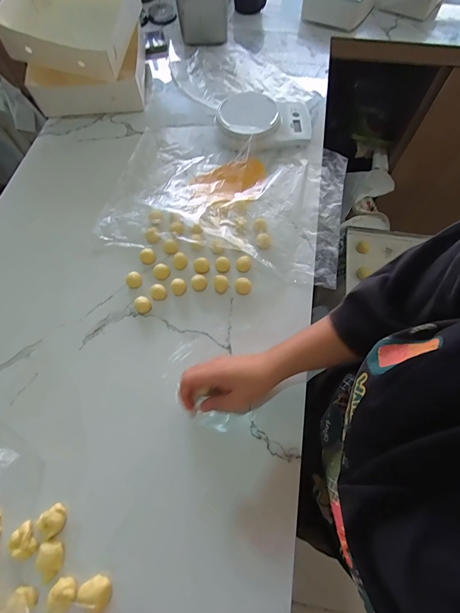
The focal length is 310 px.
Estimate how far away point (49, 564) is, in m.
0.343
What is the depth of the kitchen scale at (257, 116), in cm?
62.0
